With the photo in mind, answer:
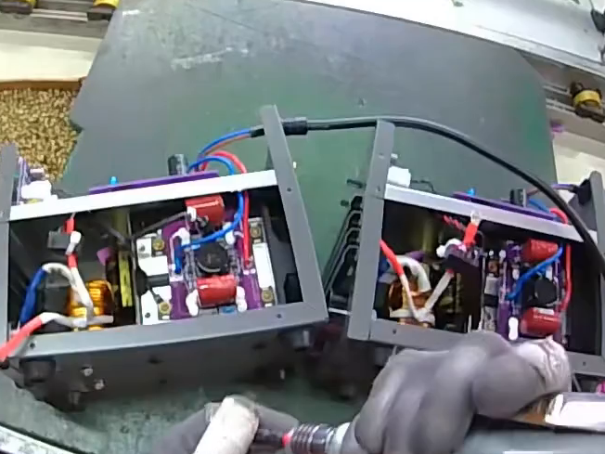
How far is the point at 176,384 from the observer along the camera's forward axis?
1.542ft

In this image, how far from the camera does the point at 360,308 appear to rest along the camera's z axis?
1.262 feet

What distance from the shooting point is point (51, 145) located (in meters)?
0.649

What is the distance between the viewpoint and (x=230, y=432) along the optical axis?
28.3 cm

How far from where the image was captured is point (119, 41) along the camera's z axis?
65.8cm

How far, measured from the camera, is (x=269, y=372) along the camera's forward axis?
1.610 feet

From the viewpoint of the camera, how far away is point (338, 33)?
0.714m
